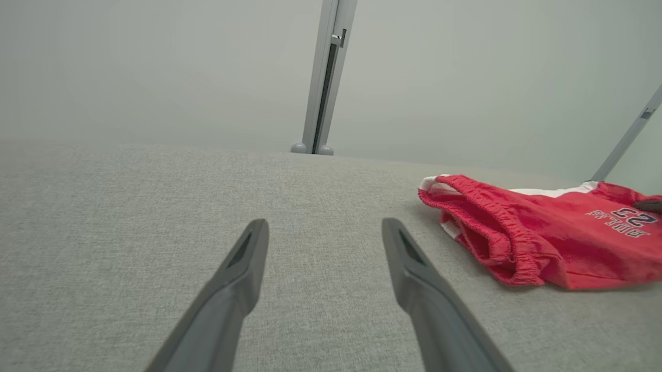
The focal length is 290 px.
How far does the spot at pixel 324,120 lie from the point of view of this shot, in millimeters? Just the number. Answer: 720
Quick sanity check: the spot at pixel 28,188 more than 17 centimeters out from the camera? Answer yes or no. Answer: yes
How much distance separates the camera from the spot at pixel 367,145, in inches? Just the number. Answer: 30.7
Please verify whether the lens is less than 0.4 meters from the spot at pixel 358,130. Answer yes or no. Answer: no
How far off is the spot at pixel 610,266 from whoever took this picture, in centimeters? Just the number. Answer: 23.3
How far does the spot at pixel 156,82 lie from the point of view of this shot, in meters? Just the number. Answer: 0.590
